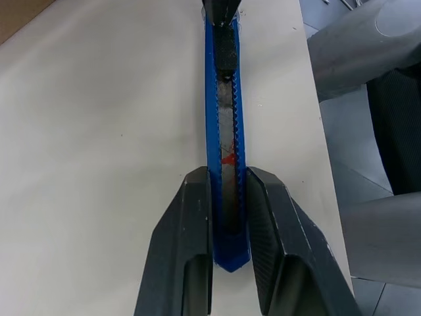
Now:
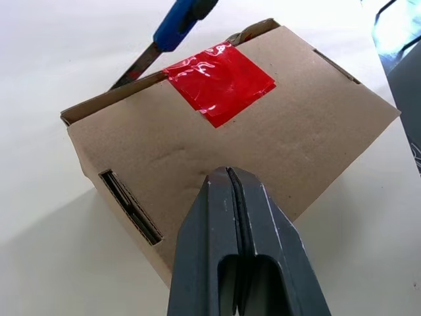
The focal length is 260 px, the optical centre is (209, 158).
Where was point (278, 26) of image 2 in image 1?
out of view
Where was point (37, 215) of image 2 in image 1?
out of view
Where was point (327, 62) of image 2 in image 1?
out of view
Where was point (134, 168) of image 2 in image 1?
out of view
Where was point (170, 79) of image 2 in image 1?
out of view
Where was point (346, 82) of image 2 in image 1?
out of view
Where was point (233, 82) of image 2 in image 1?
out of view
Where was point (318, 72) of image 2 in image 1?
out of view
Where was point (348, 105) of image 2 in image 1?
out of view
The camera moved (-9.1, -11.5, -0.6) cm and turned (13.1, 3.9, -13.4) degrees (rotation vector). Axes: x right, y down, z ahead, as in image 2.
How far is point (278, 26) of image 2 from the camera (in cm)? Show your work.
In image 1: out of view, so can't triangulate
Depth by eye ~ 16.1 cm
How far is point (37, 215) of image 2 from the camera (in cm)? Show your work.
In image 1: out of view, so can't triangulate
Depth by eye ~ 14.3 cm
